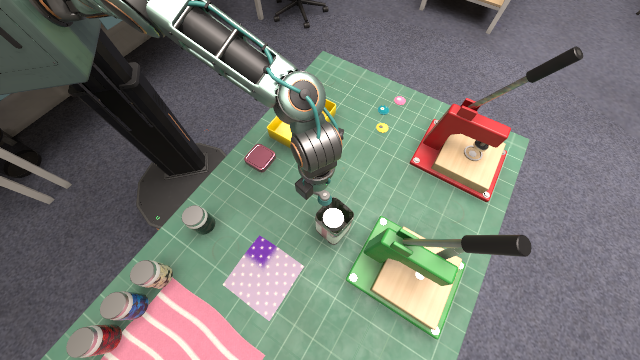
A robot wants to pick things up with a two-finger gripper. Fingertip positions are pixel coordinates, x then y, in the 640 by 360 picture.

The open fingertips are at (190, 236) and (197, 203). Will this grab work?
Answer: Yes

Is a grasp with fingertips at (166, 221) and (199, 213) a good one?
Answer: No

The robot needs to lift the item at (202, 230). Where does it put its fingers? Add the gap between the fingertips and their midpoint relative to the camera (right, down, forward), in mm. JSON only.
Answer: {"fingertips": [[187, 231], [209, 207]], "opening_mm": 78, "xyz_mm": [-315, 103, 680]}

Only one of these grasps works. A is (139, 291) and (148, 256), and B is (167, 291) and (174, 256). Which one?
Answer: A

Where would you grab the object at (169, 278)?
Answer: [[143, 291], [158, 257]]

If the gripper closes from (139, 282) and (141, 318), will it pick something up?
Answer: No

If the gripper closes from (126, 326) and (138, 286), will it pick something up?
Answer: No

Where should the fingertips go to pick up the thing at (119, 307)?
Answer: [[117, 324], [129, 287]]

